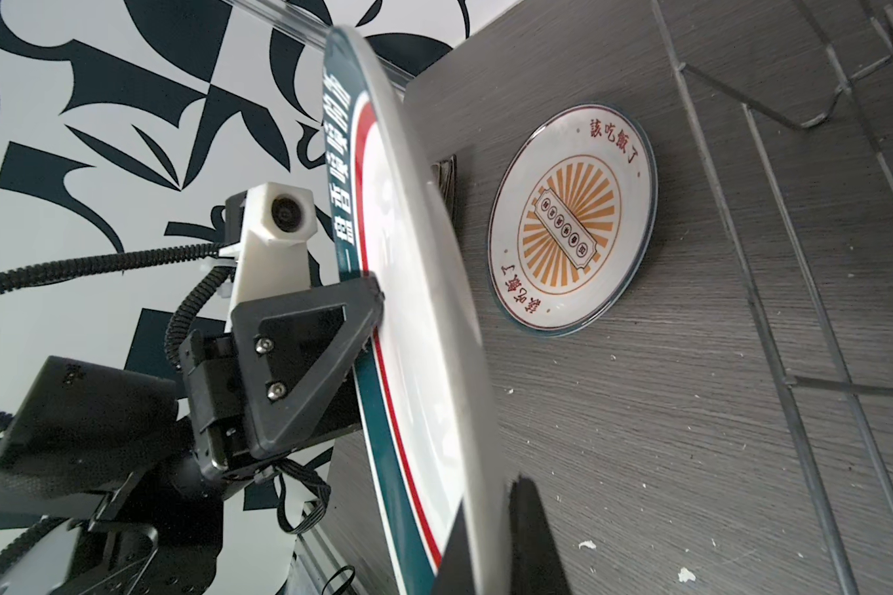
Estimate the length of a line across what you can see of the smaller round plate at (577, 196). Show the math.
Real span ≈ 19.5 cm
Edge pixels: (528, 327), (615, 111)
Apparent span = √((615 - 528)² + (327 - 111)²) = 233 px
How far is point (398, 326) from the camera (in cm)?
17.0
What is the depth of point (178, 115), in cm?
65.4
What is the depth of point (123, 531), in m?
0.238
